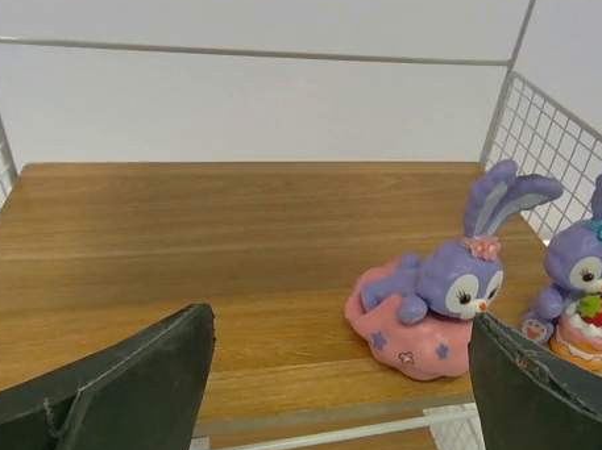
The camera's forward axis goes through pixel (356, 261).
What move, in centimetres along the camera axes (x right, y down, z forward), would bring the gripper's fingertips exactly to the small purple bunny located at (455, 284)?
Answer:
(3.9, -0.9, 3.2)
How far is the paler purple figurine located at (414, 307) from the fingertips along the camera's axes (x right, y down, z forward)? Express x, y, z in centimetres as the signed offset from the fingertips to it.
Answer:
(2.6, -0.1, 3.7)
